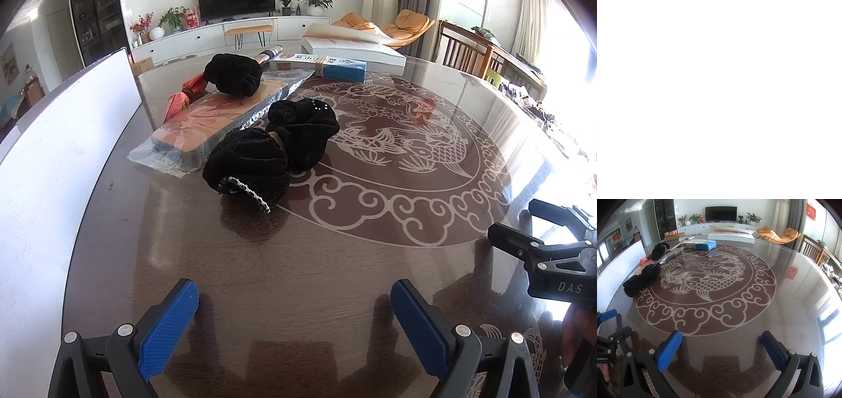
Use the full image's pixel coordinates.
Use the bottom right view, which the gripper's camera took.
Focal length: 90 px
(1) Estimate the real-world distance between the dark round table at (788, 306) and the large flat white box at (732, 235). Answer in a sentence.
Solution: The 3D distance between the dark round table at (788, 306) and the large flat white box at (732, 235) comes to 36.3cm.
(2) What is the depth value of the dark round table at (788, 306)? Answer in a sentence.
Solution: The dark round table at (788, 306) sits 14.0cm from the camera.
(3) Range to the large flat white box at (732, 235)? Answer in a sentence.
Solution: The large flat white box at (732, 235) sits 32.6cm from the camera.
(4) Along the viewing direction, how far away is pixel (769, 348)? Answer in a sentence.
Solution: In this image, the depth of pixel (769, 348) is roughly 8.5cm.
